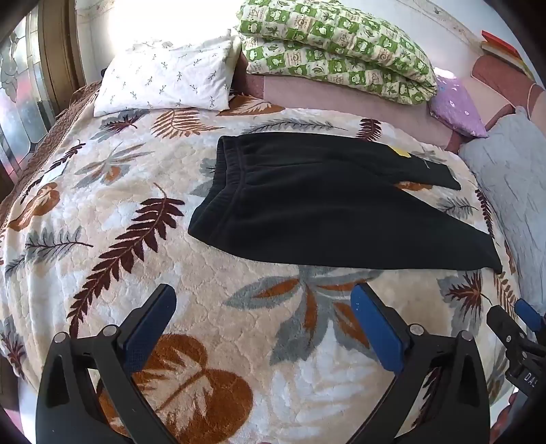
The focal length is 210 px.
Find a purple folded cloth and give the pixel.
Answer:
(457, 106)

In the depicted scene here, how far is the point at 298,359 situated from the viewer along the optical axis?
0.151m

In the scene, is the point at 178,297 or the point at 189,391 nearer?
the point at 189,391

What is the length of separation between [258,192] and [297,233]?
0.066 m

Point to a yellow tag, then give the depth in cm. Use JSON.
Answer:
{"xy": [400, 150], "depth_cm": 38.3}

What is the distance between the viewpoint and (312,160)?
0.291 meters

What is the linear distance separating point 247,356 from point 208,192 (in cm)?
20.3

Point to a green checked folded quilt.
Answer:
(334, 47)

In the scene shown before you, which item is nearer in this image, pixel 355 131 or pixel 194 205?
pixel 194 205

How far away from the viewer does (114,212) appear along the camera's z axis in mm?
224

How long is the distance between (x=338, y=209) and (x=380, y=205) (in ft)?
0.242

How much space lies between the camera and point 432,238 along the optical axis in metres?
0.235

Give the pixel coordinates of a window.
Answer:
(20, 102)

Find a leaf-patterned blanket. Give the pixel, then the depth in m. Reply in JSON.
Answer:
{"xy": [136, 191], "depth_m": 0.250}

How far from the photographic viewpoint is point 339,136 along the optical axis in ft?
1.215

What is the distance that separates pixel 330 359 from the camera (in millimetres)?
151

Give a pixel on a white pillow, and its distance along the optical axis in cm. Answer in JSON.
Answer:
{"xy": [163, 82], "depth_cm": 36.2}

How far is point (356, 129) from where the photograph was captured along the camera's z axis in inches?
17.33

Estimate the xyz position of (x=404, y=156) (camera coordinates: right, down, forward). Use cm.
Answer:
(31.2, -14.7, 36.7)

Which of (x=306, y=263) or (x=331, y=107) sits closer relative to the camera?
(x=306, y=263)

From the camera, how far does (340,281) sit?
0.205m

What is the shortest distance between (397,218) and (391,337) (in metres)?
0.238

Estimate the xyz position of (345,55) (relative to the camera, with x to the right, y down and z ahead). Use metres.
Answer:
(0.188, -0.382, 0.336)
